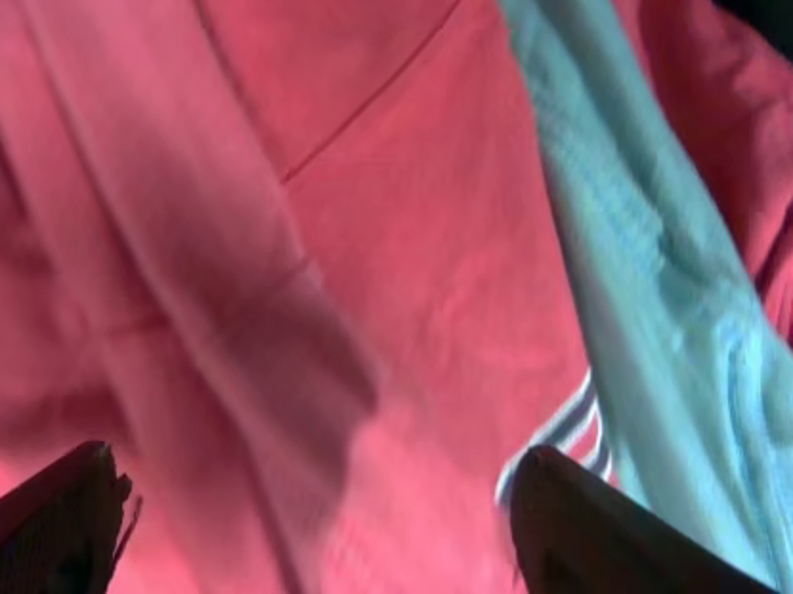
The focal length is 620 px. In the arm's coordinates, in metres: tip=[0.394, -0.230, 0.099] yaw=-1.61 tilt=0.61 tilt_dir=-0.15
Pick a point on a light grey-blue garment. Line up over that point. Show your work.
Light grey-blue garment: at (706, 390)
Going straight down, the gripper lands at: (300, 441)
Offset right in the image ≈ 0.097 m
Offset up in the image ≈ 0.011 m
Image right, in the arm's axes = (cos(yaw), sin(yaw)) = (cos(-1.61), sin(-1.61)) = (-0.039, -0.999)
Image up, in the arm's axes = (-sin(yaw), cos(yaw)) = (0.999, -0.039)
Move = offset right * image right + offset up * image up = 0.097 * (-0.039, -0.999) + 0.011 * (0.999, -0.039) = (0.007, -0.097) m
Target = tip + move = (0.394, -0.230) + (0.007, -0.097) = (0.401, -0.327) m
Length of the move = sqrt(0.007^2 + (-0.097)^2) = 0.097 m
Lined up already (within 0.02 m)? 0.097 >= 0.02, so no
